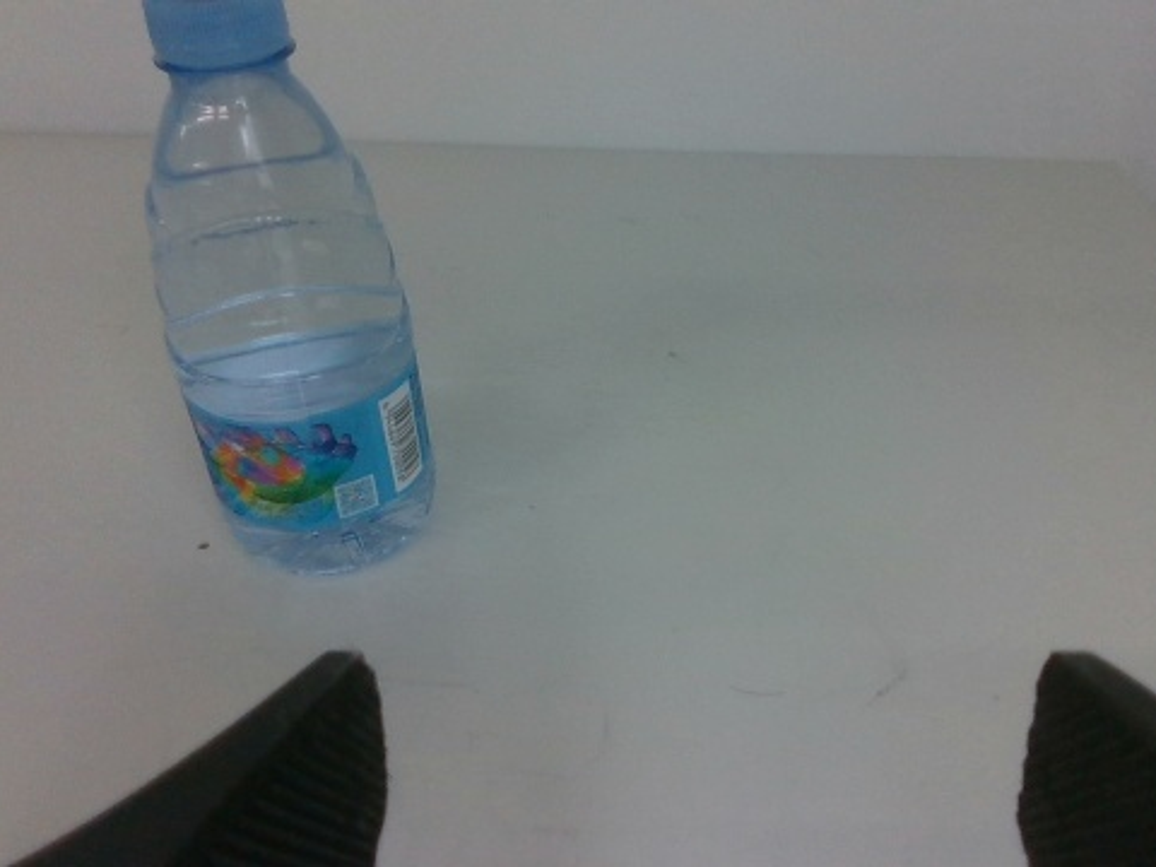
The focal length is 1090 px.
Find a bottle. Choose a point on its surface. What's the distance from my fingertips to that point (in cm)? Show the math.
Where the fingertips would meet: at (712, 723), depth ≈ 11.9 cm
Bottle: at (280, 292), depth ≈ 28.2 cm
Forward = object depth − fingertip depth = 28.2 − 11.9 = 16.3 cm
Right of the fingertips ≈ -10.3 cm
Down from the fingertips ≈ -6.8 cm
Distance = √(forward² + right² + down²) = √(16.3² + (-10.3)² + (-6.8)²) = 20.4 cm
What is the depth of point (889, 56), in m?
0.588
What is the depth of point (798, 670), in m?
0.307
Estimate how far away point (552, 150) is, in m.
0.618
